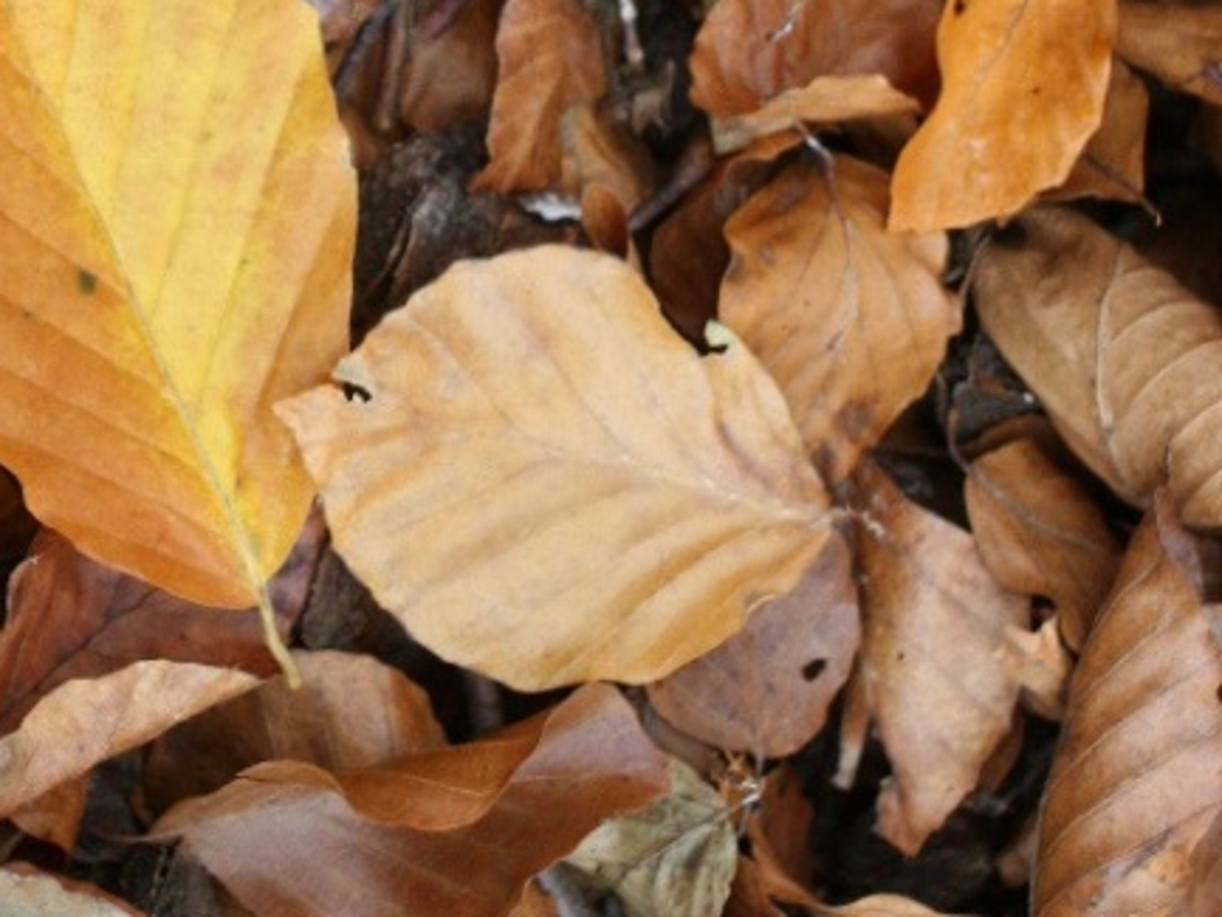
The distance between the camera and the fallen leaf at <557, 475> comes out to 28.8 cm.
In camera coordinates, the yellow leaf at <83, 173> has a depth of 27.5 cm.
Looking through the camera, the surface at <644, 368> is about 29.2 cm away.
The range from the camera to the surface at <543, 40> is 30.5 cm.
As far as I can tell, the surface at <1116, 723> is 29.9 cm from the camera.
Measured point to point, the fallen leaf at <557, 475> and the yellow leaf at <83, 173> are 5.2 cm apart.
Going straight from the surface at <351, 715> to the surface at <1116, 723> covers 7.2 cm.
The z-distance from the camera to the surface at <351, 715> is 29.2 cm.
